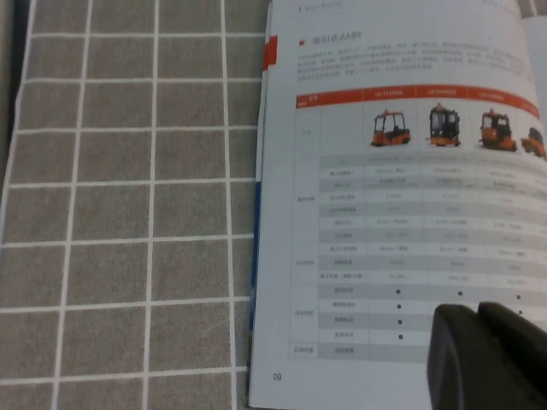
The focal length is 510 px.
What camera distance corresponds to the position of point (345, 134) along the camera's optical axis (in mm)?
336

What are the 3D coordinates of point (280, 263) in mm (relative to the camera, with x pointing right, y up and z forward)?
(6, -32, 318)

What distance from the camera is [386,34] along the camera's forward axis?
35.7 cm

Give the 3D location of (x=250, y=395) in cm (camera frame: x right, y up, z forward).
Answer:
(-1.1, -10.4, 29.5)

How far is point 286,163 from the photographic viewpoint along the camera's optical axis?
1.122 ft

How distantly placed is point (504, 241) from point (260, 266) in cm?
14.5

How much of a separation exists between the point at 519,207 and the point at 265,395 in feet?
0.61

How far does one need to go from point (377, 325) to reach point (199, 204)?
138mm

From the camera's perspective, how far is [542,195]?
321 mm

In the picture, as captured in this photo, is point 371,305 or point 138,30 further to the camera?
point 138,30

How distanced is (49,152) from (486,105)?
29.1 cm

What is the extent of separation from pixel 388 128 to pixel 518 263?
4.37 inches

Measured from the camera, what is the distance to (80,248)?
0.33 meters

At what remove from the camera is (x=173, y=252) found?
0.33m

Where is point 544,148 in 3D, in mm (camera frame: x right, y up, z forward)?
(178, 42, 339)

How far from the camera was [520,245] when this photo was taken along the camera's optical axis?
30.2 centimetres

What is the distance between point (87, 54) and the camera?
15.24 inches

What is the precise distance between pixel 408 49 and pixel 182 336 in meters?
0.24

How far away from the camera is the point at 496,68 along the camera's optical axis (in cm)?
34.5
